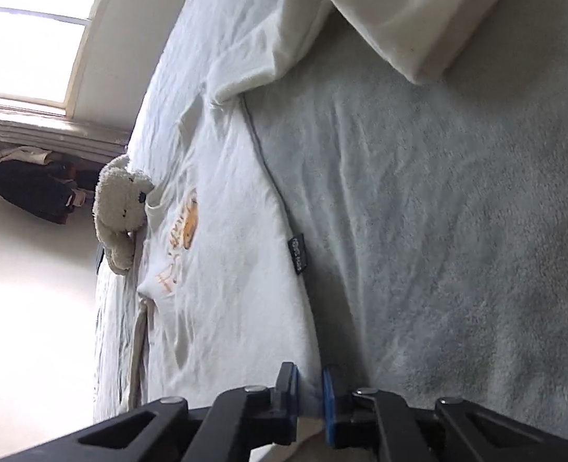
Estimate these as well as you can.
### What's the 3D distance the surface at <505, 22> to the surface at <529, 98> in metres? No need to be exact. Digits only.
0.04

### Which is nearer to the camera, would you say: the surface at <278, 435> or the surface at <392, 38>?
surface at <278, 435>

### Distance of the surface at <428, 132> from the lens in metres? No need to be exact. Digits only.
0.16

